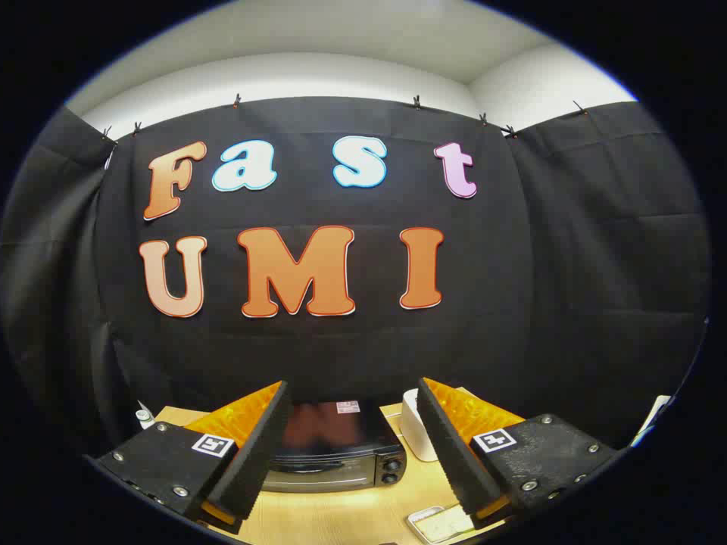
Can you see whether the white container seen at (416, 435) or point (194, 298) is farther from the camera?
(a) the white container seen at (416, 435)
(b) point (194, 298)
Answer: (b) point (194, 298)
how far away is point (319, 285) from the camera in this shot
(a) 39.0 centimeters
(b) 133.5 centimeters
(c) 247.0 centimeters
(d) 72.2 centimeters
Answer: (d) 72.2 centimeters
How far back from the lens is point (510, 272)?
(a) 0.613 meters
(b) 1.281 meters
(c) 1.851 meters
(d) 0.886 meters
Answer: (d) 0.886 meters
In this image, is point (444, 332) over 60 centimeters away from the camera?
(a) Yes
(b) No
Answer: (a) Yes
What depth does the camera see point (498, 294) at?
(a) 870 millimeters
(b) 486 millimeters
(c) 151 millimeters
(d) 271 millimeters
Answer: (a) 870 millimeters
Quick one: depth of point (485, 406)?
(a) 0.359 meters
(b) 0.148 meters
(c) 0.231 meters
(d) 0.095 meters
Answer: (d) 0.095 meters
